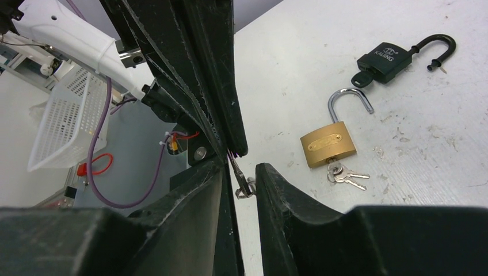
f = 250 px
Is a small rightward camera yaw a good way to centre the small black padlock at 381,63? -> yes
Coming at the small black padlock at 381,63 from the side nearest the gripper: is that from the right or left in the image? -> left
